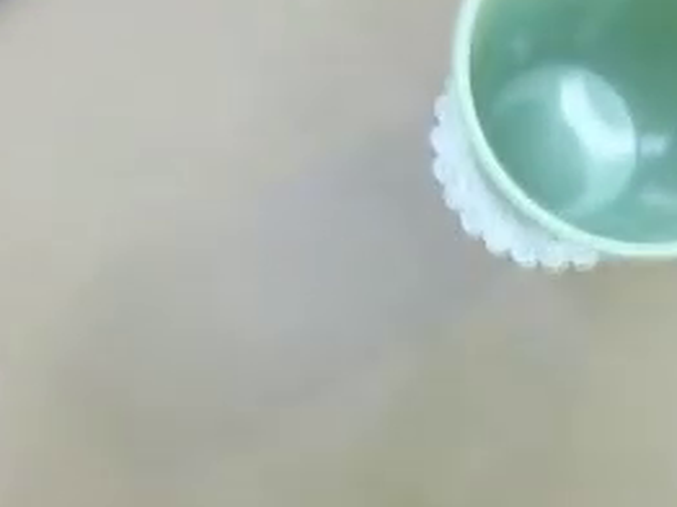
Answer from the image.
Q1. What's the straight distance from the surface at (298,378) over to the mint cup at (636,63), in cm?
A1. Straight line: 17.8cm.

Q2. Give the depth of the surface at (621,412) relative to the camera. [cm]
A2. It's about 35.7cm away.

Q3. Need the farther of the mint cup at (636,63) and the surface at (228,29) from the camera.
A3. The surface at (228,29) sits farther back.

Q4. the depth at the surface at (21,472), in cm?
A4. The surface at (21,472) sits about 38.4cm away.

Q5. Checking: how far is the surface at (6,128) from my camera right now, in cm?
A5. Its depth is about 38.3cm.

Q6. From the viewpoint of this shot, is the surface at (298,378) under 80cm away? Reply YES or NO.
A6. YES.

